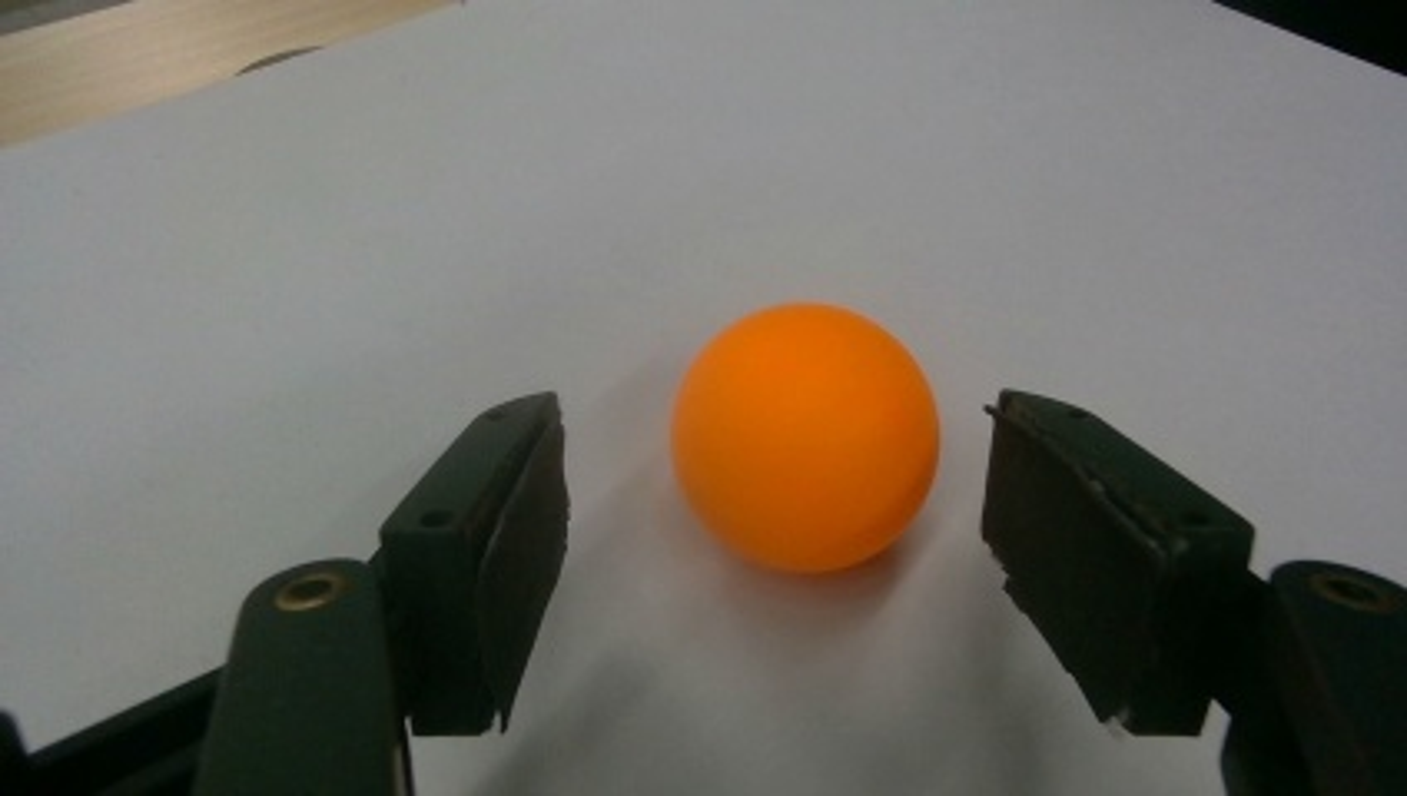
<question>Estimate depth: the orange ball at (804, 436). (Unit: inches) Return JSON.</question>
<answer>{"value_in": 3.7}</answer>
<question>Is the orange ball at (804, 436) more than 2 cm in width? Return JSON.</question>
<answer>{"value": true}</answer>
